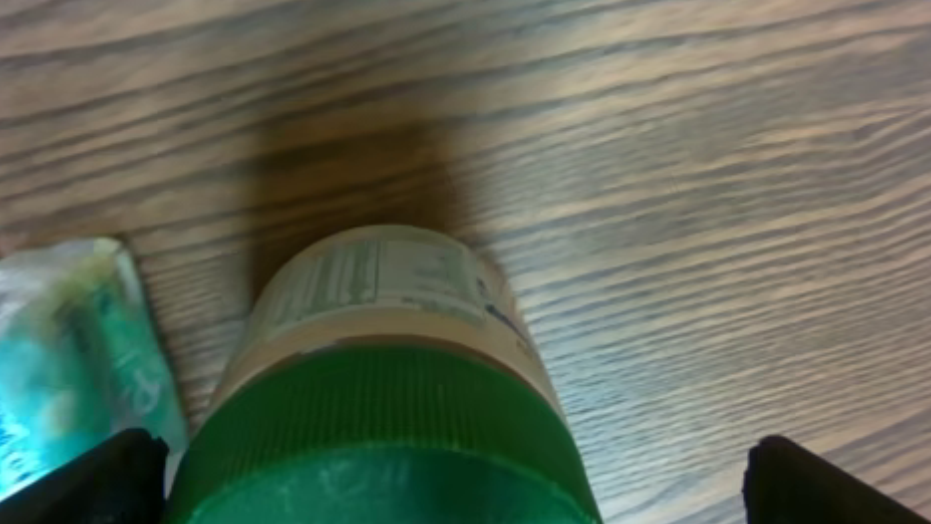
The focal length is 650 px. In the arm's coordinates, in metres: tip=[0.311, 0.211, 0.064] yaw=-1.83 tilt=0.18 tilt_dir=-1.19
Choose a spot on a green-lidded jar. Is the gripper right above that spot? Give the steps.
Green-lidded jar: pixel (381, 475)
Spot straight below the gripper: (469, 467)
Error right in the image: about -0.012 m
Error up in the image: about 0.011 m
Image right, in the arm's axes = (cos(yaw), sin(yaw)) = (cos(-1.83), sin(-1.83)) = (-0.256, -0.967)
Image up, in the arm's axes = (-sin(yaw), cos(yaw)) = (0.967, -0.256)
Move = error right * image right + error up * image up = -0.012 * (-0.256, -0.967) + 0.011 * (0.967, -0.256) = (0.014, 0.009) m
New position = tip + move = (0.311, 0.211) + (0.014, 0.009) = (0.325, 0.220) m
Length of the move = sqrt(0.014^2 + 0.009^2) = 0.017 m
Lined up (within 0.02 m)? 0.017 < 0.02, so yes
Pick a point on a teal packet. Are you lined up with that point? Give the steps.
Teal packet: pixel (22, 371)
Spot straight below the gripper: (469, 467)
Error right in the image: about -0.071 m
Error up in the image: about 0.007 m
Image right, in the arm's axes = (cos(yaw), sin(yaw)) = (cos(-1.83), sin(-1.83)) = (-0.256, -0.967)
Image up, in the arm's axes = (-sin(yaw), cos(yaw)) = (0.967, -0.256)
Move = error right * image right + error up * image up = -0.071 * (-0.256, -0.967) + 0.007 * (0.967, -0.256) = (0.025, 0.067) m
New position = tip + move = (0.311, 0.211) + (0.025, 0.067) = (0.336, 0.278) m
Length of the move = sqrt(0.025^2 + 0.067^2) = 0.072 m
Lined up (within 0.02 m)? 0.072 >= 0.02, so no
